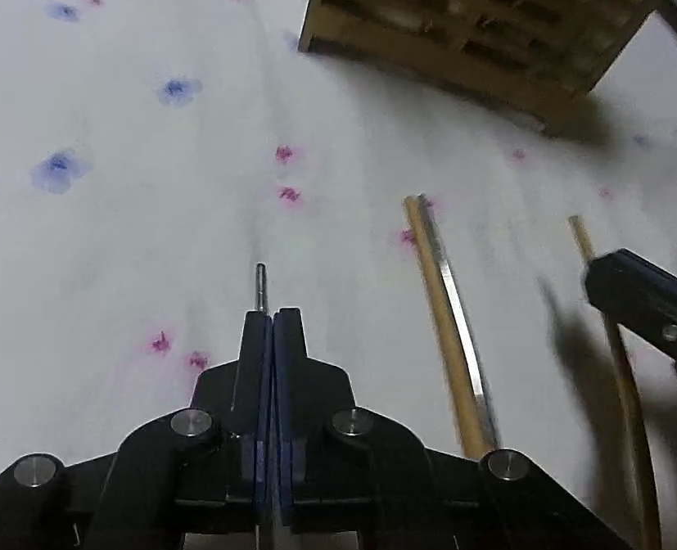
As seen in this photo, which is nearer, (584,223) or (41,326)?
(41,326)

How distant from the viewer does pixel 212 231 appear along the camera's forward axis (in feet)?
0.529

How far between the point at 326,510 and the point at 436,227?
5.31 inches

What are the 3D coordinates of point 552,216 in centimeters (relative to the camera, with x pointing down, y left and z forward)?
(-2.3, -9.7, 21.3)

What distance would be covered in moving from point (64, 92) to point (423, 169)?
148 millimetres

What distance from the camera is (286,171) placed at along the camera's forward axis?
0.592ft

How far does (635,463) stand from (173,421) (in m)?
0.183

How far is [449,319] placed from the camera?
172 mm

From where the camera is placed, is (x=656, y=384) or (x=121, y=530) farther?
(x=656, y=384)

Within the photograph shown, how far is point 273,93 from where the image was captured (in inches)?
7.71

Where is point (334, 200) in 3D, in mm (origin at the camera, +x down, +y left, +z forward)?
(-27, 1, 181)

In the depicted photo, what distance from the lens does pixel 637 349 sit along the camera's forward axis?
0.645ft

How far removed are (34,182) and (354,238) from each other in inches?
4.46

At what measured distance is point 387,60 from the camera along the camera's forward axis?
0.708ft

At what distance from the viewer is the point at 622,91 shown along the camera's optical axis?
0.288 metres

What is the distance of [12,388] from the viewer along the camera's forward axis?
4.72 inches

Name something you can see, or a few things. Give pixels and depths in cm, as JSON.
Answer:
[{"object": "metal chopstick", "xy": [262, 286], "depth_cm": 15.9}]

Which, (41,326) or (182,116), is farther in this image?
(182,116)
